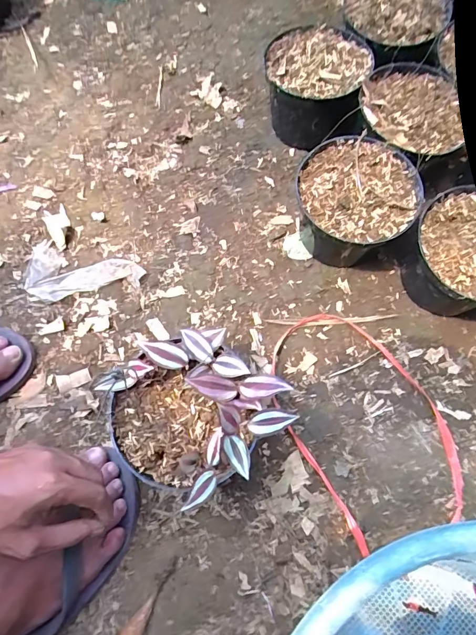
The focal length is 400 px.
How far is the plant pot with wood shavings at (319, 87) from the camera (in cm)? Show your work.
Edge pixels: (310, 25), (310, 150)
Actual size: about 18.1 cm
Size in pixels = 150 - 25 = 125 px
Depth = focal length * actual size / size in pixels = 400 * 18.1 / 125 = 57.9 cm
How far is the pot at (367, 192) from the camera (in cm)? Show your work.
Edge pixels: (351, 135), (351, 266)
Actual size: about 17.4 cm
Size in pixels = 266 - 135 = 131 px
Depth = focal length * actual size / size in pixels = 400 * 17.4 / 131 = 53.1 cm
